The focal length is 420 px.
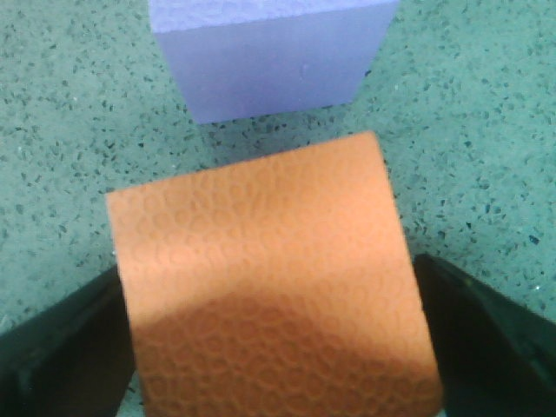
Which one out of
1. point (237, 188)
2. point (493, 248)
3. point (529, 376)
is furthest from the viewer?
point (493, 248)

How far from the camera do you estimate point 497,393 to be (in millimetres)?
75

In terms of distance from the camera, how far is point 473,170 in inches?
6.05

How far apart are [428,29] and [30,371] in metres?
0.165

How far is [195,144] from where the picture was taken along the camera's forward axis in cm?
15.4

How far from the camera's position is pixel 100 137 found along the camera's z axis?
154mm

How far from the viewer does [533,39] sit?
0.166m

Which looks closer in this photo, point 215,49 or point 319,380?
point 319,380

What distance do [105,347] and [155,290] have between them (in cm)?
1.6

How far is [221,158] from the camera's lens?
0.503ft

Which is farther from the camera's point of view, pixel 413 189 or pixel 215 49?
pixel 413 189

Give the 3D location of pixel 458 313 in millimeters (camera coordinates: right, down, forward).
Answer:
(37, 25, 87)

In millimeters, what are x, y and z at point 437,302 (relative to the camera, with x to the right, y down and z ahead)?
(36, 25, 96)

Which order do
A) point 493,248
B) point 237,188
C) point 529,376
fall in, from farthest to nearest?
point 493,248 → point 237,188 → point 529,376

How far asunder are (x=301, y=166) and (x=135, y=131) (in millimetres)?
87

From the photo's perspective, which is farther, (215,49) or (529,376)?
(215,49)

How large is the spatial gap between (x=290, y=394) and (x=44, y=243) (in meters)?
0.107

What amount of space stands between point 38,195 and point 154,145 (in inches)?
1.68

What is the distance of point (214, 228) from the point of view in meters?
0.086

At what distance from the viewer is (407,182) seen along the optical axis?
152mm

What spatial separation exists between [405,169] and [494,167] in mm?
32

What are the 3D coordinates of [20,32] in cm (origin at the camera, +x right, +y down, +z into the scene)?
(-9.8, -5.9, 16.3)

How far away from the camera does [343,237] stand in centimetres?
8.6
